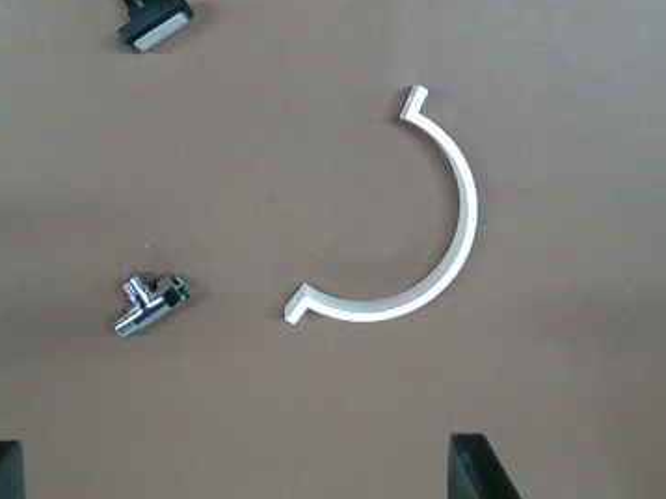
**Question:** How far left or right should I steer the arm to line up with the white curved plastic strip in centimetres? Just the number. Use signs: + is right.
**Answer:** 2.8

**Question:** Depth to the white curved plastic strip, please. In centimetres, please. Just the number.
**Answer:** 52.2

